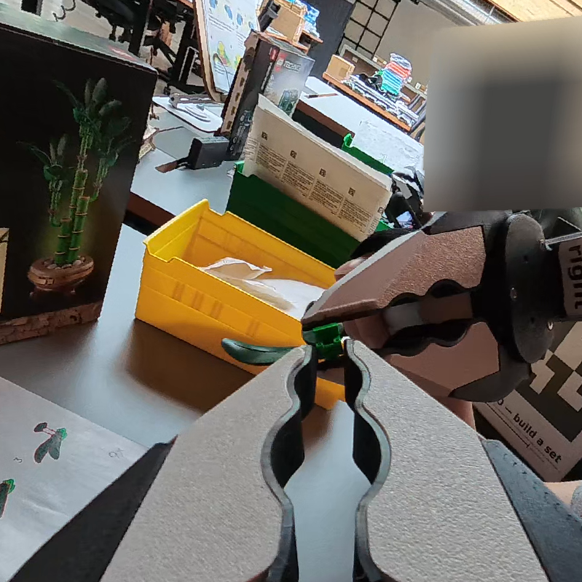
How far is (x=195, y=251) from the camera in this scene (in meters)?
0.772

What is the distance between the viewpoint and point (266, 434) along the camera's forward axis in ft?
0.311

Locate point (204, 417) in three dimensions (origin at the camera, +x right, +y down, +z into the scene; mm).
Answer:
(-18, 27, 101)

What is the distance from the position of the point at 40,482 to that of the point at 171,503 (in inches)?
14.40

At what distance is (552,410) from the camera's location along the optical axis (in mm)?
621

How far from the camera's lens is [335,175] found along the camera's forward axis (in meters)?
0.856

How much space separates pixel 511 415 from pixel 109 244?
22.24 inches

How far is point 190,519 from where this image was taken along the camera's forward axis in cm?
7.5

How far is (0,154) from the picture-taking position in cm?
41.5

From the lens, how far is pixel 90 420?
45.5cm

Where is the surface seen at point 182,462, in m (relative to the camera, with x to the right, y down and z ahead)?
(-0.020, 0.032, 0.088)

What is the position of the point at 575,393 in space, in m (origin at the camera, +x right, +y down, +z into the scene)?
(0.370, 0.135, 0.598)

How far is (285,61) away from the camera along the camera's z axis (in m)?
1.308

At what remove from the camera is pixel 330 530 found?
45.1 centimetres
